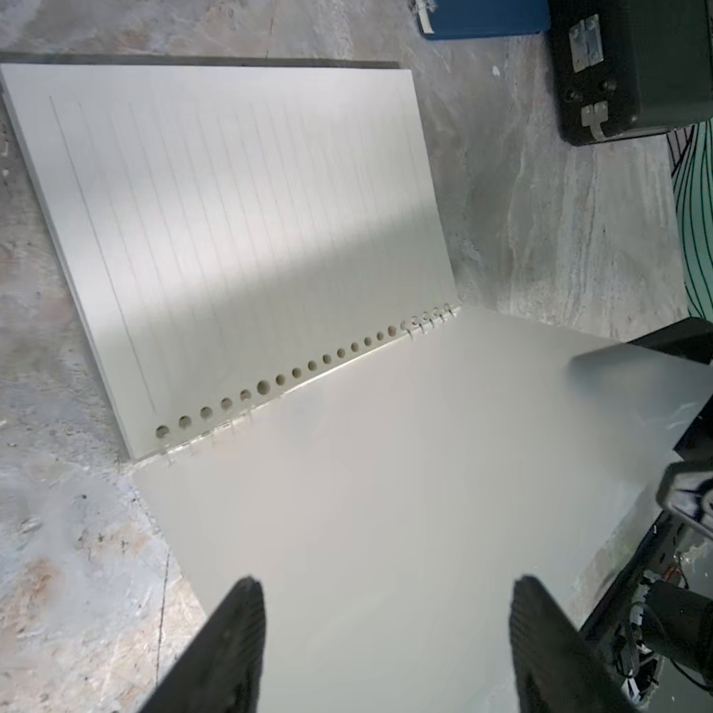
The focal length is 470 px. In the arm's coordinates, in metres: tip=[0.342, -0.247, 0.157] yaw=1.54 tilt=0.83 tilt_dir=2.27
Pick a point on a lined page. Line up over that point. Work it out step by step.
Lined page: at (235, 190)
Spot straight below the gripper: (180, 461)
Offset right in the image ≈ 0.022 m
Offset up in the image ≈ 0.119 m
Image right, in the arm's axes = (cos(yaw), sin(yaw)) = (cos(1.54), sin(1.54)) = (0.031, 1.000)
Image up, in the arm's axes = (-sin(yaw), cos(yaw)) = (-1.000, 0.031)
Move = offset right × image right + offset up × image up = 0.022 × (0.031, 1.000) + 0.119 × (-1.000, 0.031) = (-0.118, 0.026) m
New position = tip + move = (0.342, -0.247) + (-0.118, 0.026) = (0.224, -0.221) m
Distance to move = √((-0.118)² + 0.026²) = 0.121 m
Already lined up (within 0.02 m)? 0.121 ≥ 0.02, so no
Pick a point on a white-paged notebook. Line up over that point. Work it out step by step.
White-paged notebook: at (272, 173)
Spot straight below the gripper: (180, 461)
Offset right in the image ≈ 0.041 m
Offset up in the image ≈ 0.131 m
Image right, in the arm's axes = (cos(yaw), sin(yaw)) = (cos(1.54), sin(1.54)) = (0.031, 1.000)
Image up, in the arm's axes = (-sin(yaw), cos(yaw)) = (-1.000, 0.031)
Move = offset right × image right + offset up × image up = 0.041 × (0.031, 1.000) + 0.131 × (-1.000, 0.031) = (-0.130, 0.045) m
New position = tip + move = (0.342, -0.247) + (-0.130, 0.045) = (0.212, -0.202) m
Distance to move = √((-0.130)² + 0.045²) = 0.138 m
Already lined up (within 0.02 m)? 0.138 ≥ 0.02, so no
